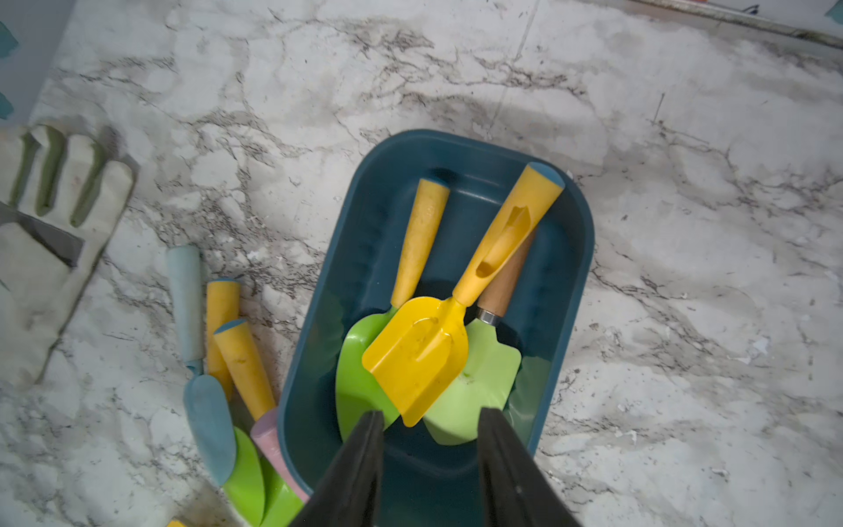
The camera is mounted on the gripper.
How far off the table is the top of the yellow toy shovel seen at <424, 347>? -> Roughly 3.0 inches.
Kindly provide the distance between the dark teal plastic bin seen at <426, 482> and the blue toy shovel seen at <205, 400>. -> Roughly 7.6 inches.
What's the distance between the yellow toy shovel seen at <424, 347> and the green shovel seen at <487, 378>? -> Roughly 2.3 inches.
